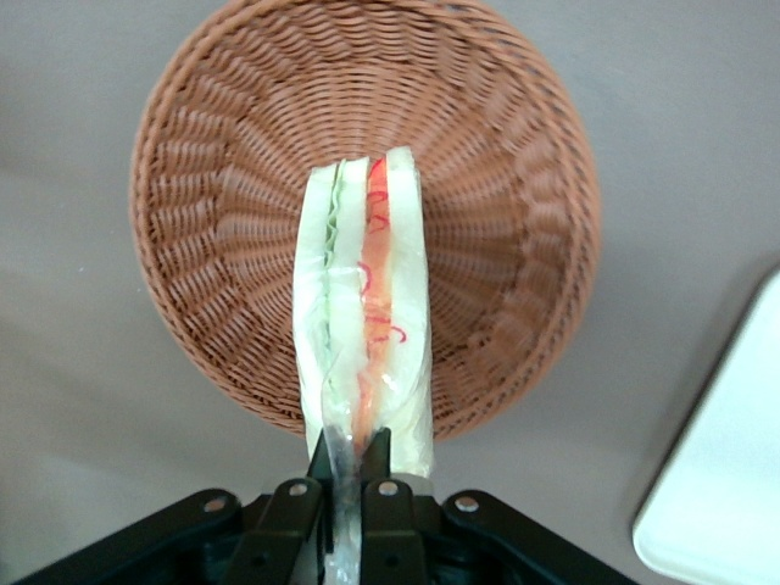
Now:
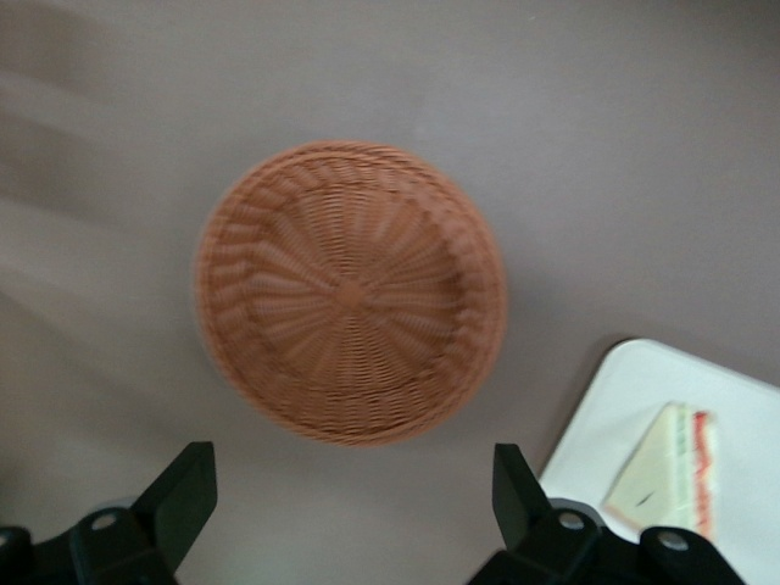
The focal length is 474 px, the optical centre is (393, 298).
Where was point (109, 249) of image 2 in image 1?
[42, 207]
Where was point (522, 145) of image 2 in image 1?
out of view
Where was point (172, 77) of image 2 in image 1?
out of view
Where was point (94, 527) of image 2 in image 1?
on the gripper
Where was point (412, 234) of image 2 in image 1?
[441, 128]
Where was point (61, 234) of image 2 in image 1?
out of view
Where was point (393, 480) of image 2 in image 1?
[446, 486]
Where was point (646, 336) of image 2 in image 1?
out of view
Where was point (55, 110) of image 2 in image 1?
out of view
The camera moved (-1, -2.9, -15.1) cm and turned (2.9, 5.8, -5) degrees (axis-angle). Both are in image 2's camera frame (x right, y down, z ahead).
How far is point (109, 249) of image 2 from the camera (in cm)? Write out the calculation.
In image 1: (42, 207)
Lens distortion: small
Without the rotation = (42, 207) rotated by (-2.9, -5.8, 5) degrees = (-25, 190)
Shift in x = -25 − 109 = -134 px
Pixels from centre = -25 − 393 = -418 px
Depth = (focal length × move right − pixels from centre × move ahead) / shift = (474 × (-1) − (-418) × (-15.1)) / (-134) = (-474 − 6311.8) / (-134) = -6785.8 / (-134) = 50.6 cm
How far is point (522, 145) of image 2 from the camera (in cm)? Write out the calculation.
In image 1: out of view, so can't triangulate
Depth ≈ 44.3 cm
